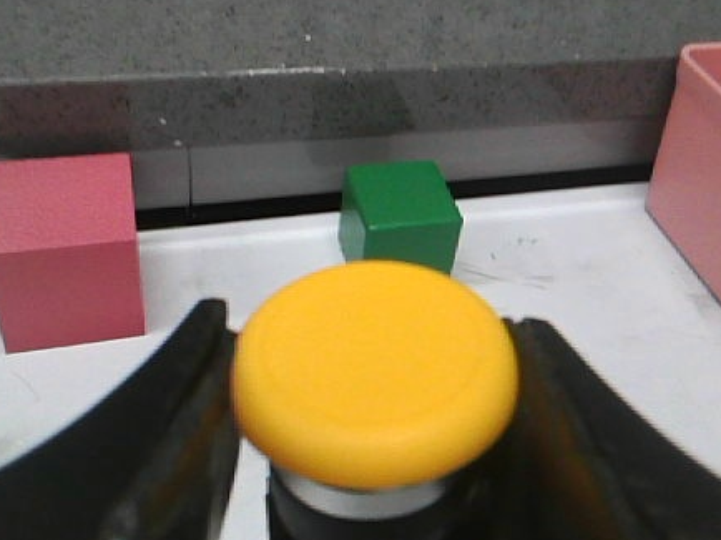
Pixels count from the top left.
The point at [628, 303] and the point at [62, 454]: which of them is farther from the lens?
point at [628, 303]

Depth estimate for the point at [662, 500], please. In mm, please. No need to be exact. Leave out the unit.
76

Taking depth into account, what's the distance between the point at [132, 441] and the point at [62, 454] in mm? No need to be exact. Leave out the unit.
6

How far back is the point at [228, 233] relative to the point at [132, 441], as seen by the camera in mm? No need to be exact. Leave out the unit.
352

Which one's nearer, the point at [559, 495] or the point at [552, 98]?
point at [559, 495]

How long would a straight line from the point at [628, 303] to the point at [552, 98] be in mm? No need to be exact. Leave out the unit.
116

Length of the straight line joining the point at [228, 233] and the point at [662, 500] in mm? No need to be exact. Leave out the unit.
374

